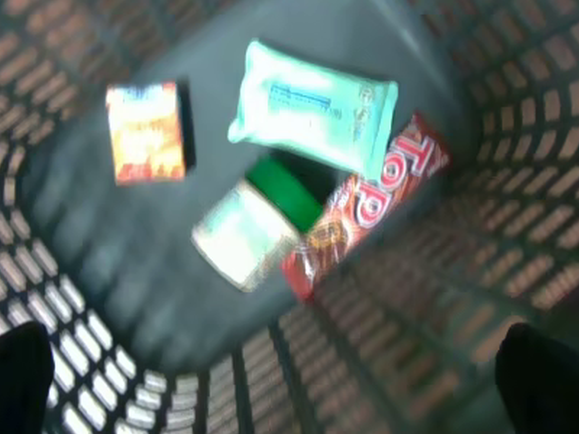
For the pale green wipes pack to get to the small orange box at column 148, row 132, it must be dragged across the image to the left.
Since the red snack bag at column 369, row 204 won't move, the small orange box at column 148, row 132 must go to the right in the image to meet it.
The answer for where the red snack bag at column 369, row 204 is vertically in the image relative to the pale green wipes pack is down.
Considering only the image's vertical axis, the way the small orange box at column 148, row 132 lies from the red snack bag at column 369, row 204 is up.
